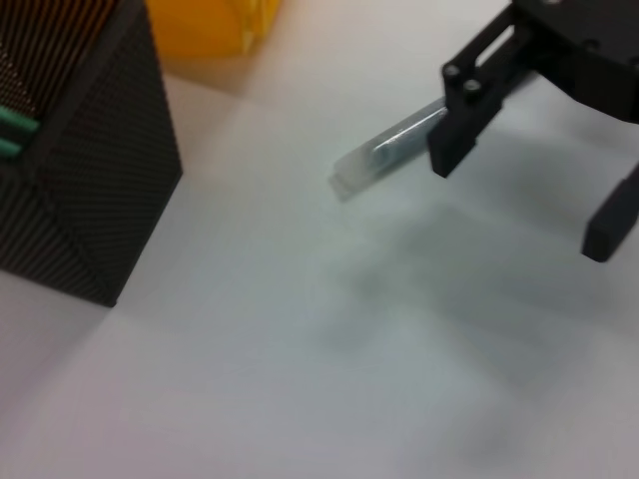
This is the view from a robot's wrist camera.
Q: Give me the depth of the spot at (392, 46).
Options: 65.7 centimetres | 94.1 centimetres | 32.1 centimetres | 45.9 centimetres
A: 32.1 centimetres
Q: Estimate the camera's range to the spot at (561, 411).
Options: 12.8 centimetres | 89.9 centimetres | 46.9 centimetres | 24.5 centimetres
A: 24.5 centimetres
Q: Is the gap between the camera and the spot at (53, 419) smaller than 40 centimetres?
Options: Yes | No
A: Yes
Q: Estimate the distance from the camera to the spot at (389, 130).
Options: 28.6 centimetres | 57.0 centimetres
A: 28.6 centimetres
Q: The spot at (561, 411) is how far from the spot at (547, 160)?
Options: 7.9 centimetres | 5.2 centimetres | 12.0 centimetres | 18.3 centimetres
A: 12.0 centimetres
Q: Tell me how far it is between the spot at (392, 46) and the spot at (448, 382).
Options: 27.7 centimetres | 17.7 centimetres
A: 17.7 centimetres
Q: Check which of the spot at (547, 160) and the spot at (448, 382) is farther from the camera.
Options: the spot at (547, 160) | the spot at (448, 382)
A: the spot at (547, 160)
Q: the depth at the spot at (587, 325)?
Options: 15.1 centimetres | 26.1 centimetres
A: 26.1 centimetres
